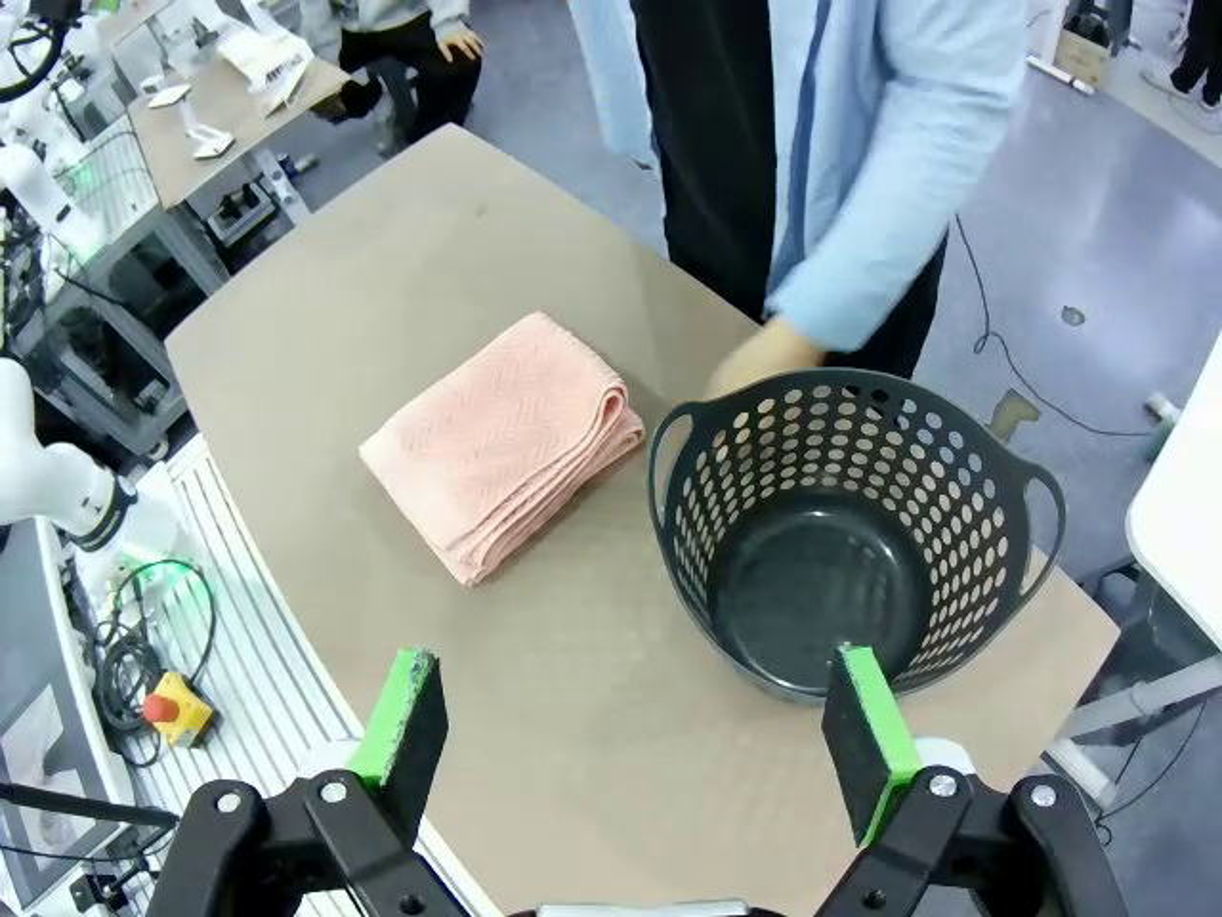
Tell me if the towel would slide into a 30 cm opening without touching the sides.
yes

